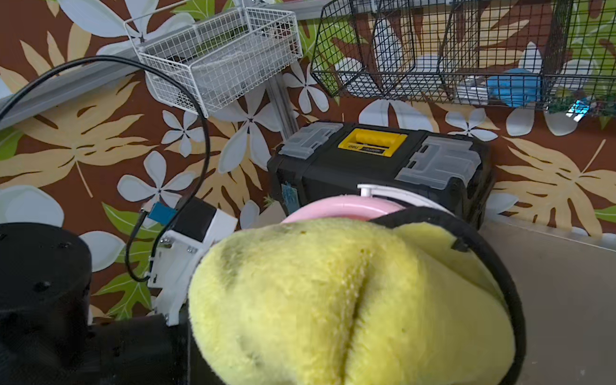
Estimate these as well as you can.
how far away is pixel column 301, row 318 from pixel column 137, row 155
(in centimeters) ~67.3cm
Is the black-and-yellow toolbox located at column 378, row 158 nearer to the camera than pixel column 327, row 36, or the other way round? It looks like the black-and-yellow toolbox located at column 378, row 158 is nearer.
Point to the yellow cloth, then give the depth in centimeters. column 329, row 310, 7.4cm
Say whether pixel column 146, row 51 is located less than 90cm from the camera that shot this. Yes.
